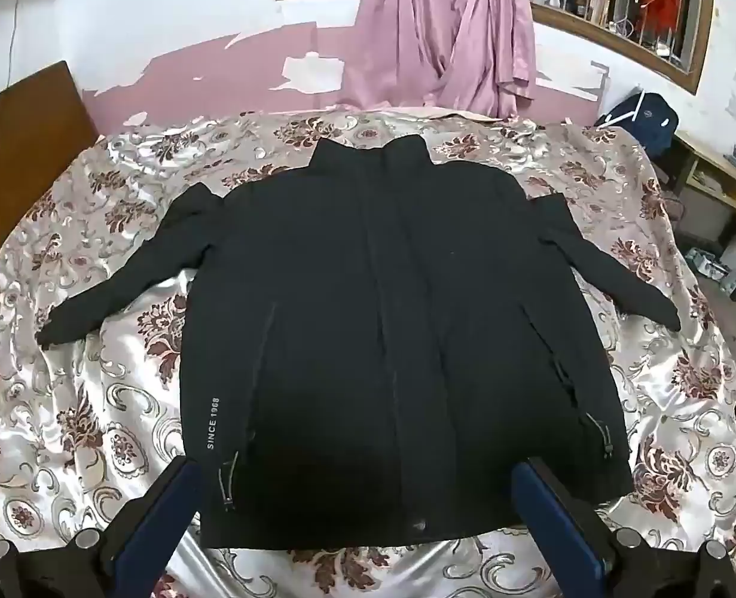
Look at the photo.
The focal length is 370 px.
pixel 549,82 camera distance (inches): 43
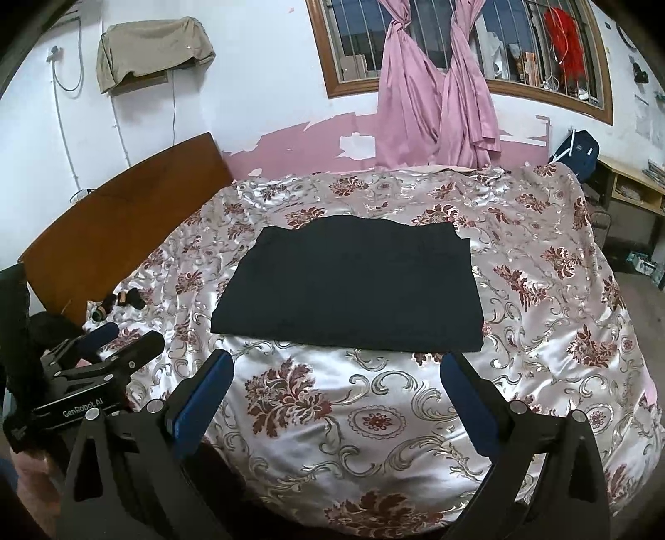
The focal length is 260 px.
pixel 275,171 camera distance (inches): 63
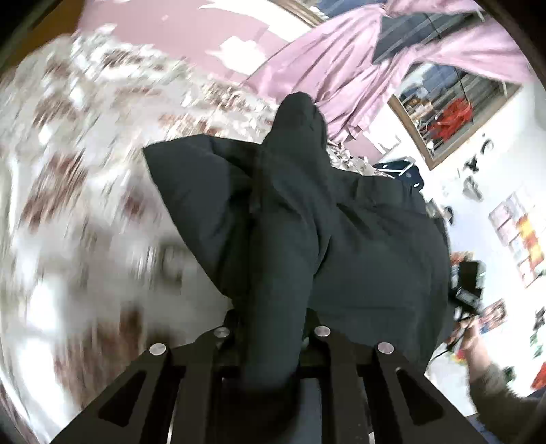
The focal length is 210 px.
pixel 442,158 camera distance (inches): 50
